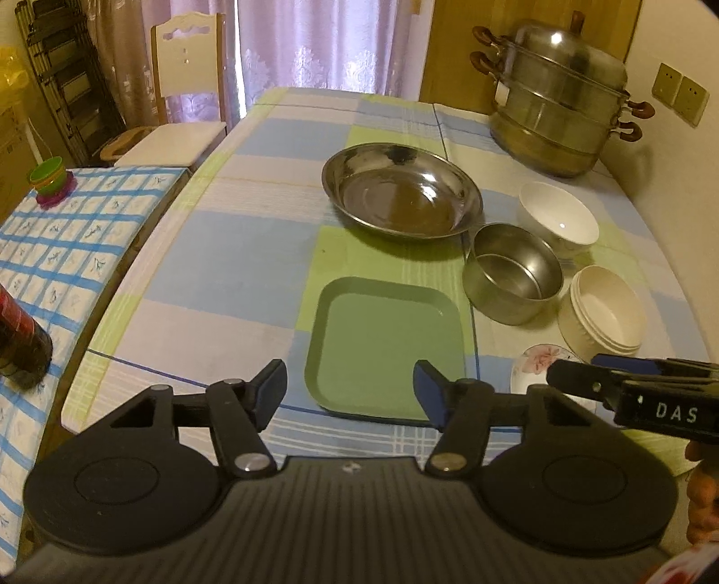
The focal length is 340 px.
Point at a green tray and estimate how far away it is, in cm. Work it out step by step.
Pixel: (373, 329)
Edges: (310, 340), (464, 363)
Span in the image = sqrt((464 - 310)^2 + (363 - 340)^2) = 156 px
Actual span: about 14.6 cm
Depth = focal length * actual span / span in the image = 340 * 14.6 / 156 = 31.8 cm
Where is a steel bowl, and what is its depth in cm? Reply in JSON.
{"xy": [395, 189], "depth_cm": 45.7}
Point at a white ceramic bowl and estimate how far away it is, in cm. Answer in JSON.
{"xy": [550, 211], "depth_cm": 40.6}
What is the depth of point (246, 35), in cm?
125.4
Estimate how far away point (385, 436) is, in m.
0.25
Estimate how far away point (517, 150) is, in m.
0.55
